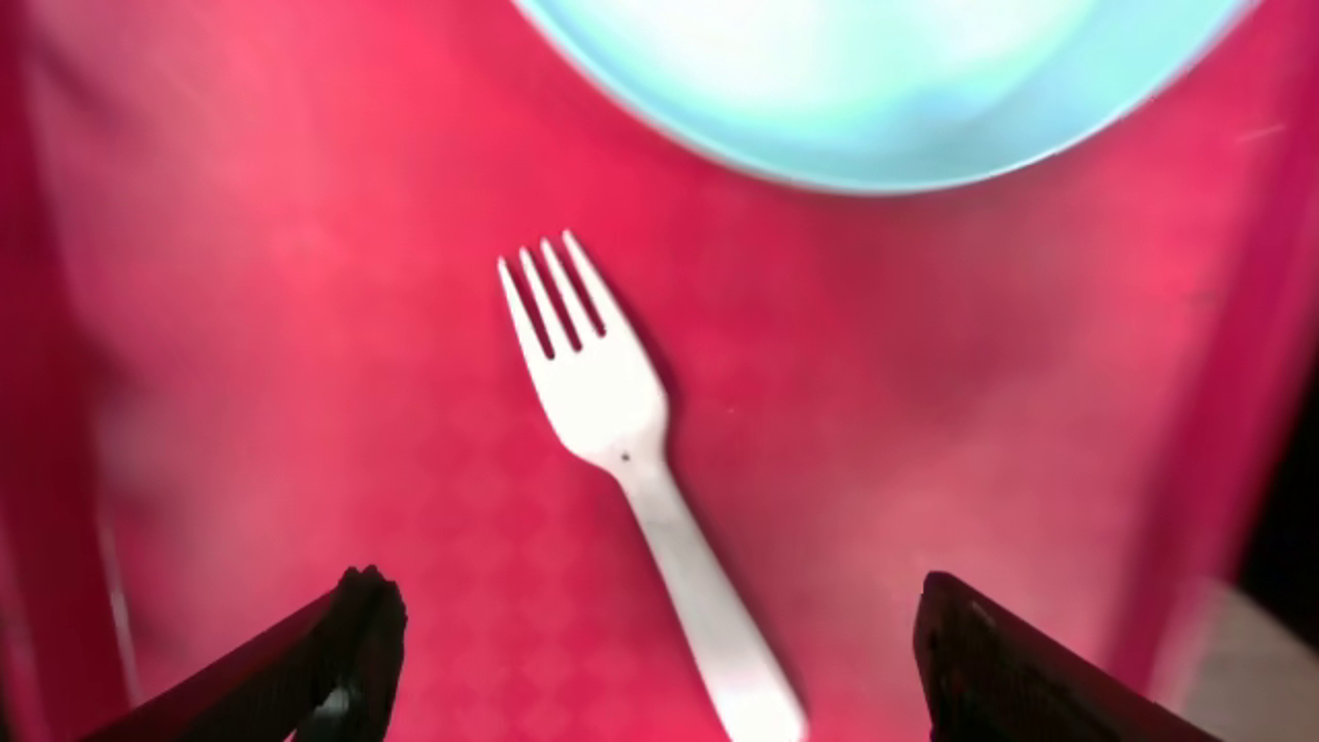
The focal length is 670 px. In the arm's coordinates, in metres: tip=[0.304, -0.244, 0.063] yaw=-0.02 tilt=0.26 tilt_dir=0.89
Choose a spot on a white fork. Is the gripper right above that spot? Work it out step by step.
White fork: pixel (609, 402)
Where the gripper would land: (610, 443)
Gap right in the image ≈ -0.001 m
Gap up in the image ≈ 0.010 m
Image right, in the arm's axes = (cos(yaw), sin(yaw)) = (cos(-0.02), sin(-0.02)) = (1.000, -0.020)
Image up, in the arm's axes = (-sin(yaw), cos(yaw)) = (0.020, 1.000)
Move = gap right × image right + gap up × image up = -0.001 × (1.000, -0.020) + 0.010 × (0.020, 1.000) = (-0.001, 0.010) m
Goal = tip + move = (0.304, -0.244) + (-0.001, 0.010) = (0.303, -0.234) m
Distance to move = √((-0.001)² + 0.010²) = 0.010 m
Lined up (within 0.02 m)? 0.010 < 0.02, so yes
